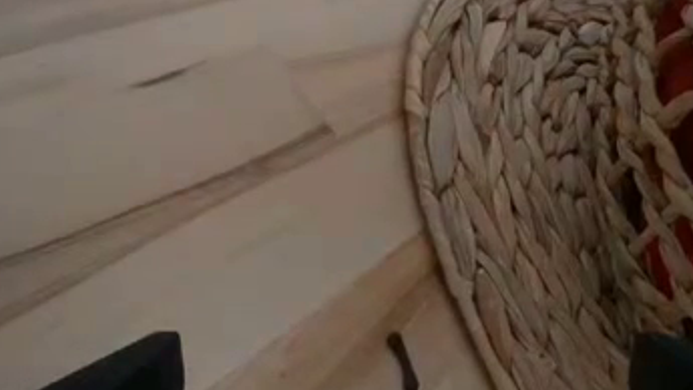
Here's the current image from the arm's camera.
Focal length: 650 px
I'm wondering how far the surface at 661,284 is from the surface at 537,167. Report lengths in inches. It comes to 3.1in.
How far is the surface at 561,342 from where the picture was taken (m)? It's 0.240m away.
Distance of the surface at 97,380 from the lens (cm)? About 8.3cm.
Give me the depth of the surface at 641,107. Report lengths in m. Somewhere near 0.226m.
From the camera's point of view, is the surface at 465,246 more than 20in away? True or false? False
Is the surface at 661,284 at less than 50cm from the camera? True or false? True
